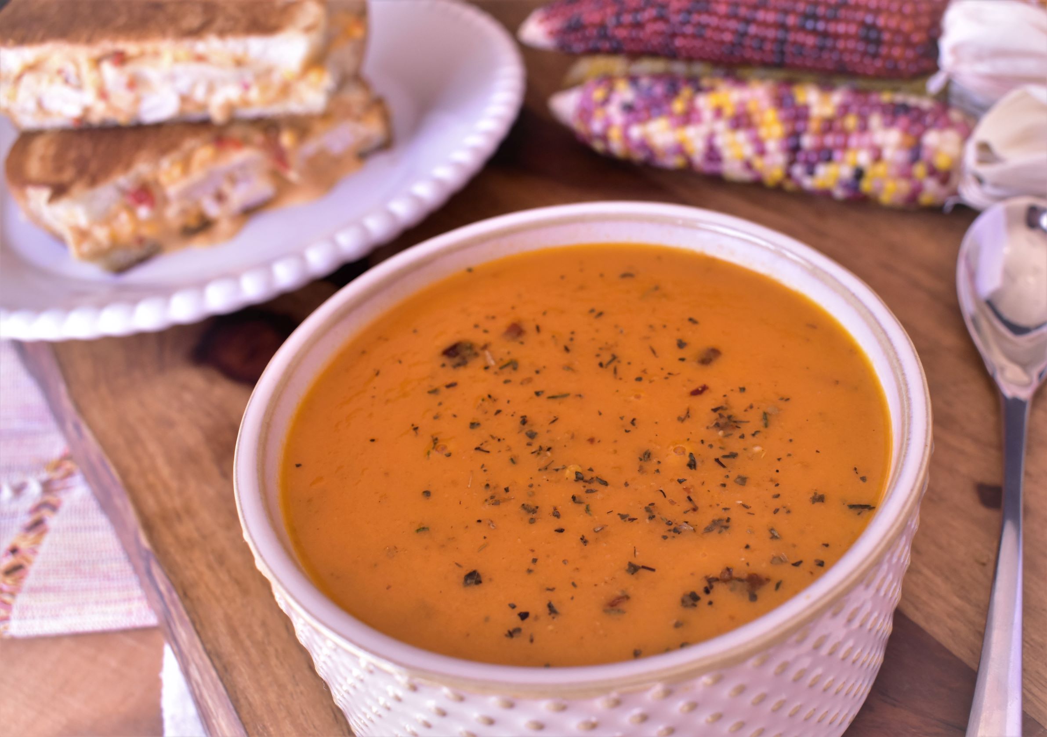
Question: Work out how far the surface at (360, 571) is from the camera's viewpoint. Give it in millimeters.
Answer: Approx. 266 millimeters.

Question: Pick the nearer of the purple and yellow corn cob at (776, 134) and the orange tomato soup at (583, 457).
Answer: The orange tomato soup.

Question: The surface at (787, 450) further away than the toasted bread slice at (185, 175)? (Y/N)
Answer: N.

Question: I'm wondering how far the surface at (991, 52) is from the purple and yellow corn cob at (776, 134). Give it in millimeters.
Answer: Approx. 60 millimeters.

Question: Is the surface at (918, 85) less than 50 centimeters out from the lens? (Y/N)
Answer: Y.

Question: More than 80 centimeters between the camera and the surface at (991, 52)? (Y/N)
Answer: N.

